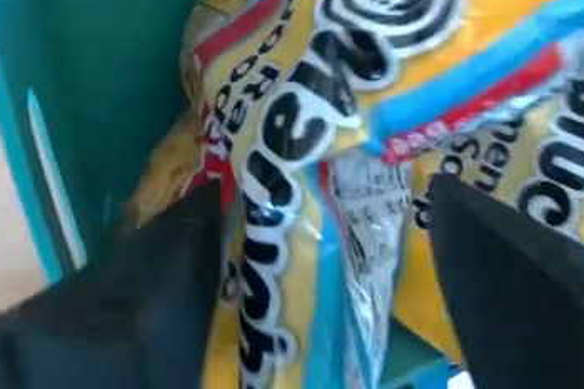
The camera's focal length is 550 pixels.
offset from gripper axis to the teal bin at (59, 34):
left by 7.4 cm and up by 2.3 cm
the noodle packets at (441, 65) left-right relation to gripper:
right
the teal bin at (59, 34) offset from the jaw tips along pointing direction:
6.1 cm
